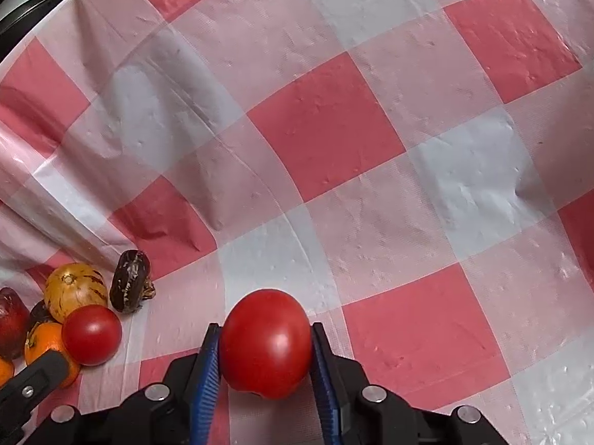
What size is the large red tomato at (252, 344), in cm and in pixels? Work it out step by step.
Real size ≈ 3.2 cm
Endpoints: (219, 344), (311, 344)
Size in the image = 311 - 219 = 92 px
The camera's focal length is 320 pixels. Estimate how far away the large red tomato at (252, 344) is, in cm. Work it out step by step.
Depth = focal length * real size / size in the image = 320 * 3.2 / 92 = 11.1 cm
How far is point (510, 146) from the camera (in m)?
0.11
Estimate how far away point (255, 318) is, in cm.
10.7
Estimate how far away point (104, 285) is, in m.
0.20
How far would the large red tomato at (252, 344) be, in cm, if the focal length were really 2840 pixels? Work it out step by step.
Depth = focal length * real size / size in the image = 2840 * 3.2 / 92 = 98.8 cm
